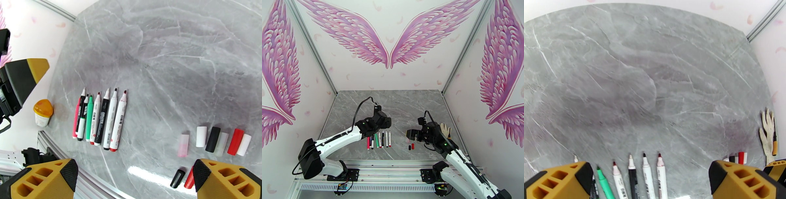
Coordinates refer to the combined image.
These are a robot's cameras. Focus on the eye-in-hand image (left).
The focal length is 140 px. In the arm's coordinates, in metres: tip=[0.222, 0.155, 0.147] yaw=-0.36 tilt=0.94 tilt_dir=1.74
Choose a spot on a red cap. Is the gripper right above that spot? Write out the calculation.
Red cap: pixel (189, 178)
Going straight down, the gripper lands at: (185, 151)
Error right in the image ≈ 0.009 m
Error up in the image ≈ -0.045 m
Image right, in the arm's axes = (cos(yaw), sin(yaw)) = (cos(-0.36), sin(-0.36)) = (0.936, -0.352)
Image up, in the arm's axes = (-sin(yaw), cos(yaw)) = (0.352, 0.936)
Move = error right × image right + error up × image up = 0.009 × (0.936, -0.352) + (-0.045) × (0.352, 0.936) = (-0.007, -0.045) m
New position = tip + move = (0.222, 0.155) + (-0.007, -0.045) = (0.215, 0.110) m
Distance to move = √((-0.007)² + (-0.045)²) = 0.046 m
Lined up (within 0.02 m)? 0.046 ≥ 0.02, so no
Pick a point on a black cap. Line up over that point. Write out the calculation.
Black cap: pixel (177, 178)
Going straight down, the gripper lands at: (185, 151)
Error right in the image ≈ -0.011 m
Error up in the image ≈ -0.045 m
Image right, in the arm's axes = (cos(yaw), sin(yaw)) = (cos(-0.36), sin(-0.36)) = (0.936, -0.352)
Image up, in the arm's axes = (-sin(yaw), cos(yaw)) = (0.352, 0.936)
Move = error right × image right + error up × image up = -0.011 × (0.936, -0.352) + (-0.045) × (0.352, 0.936) = (-0.026, -0.038) m
New position = tip + move = (0.222, 0.155) + (-0.026, -0.038) = (0.196, 0.117) m
Distance to move = √((-0.026)² + (-0.038)²) = 0.046 m
Lined up already (within 0.02 m)? 0.046 ≥ 0.02, so no
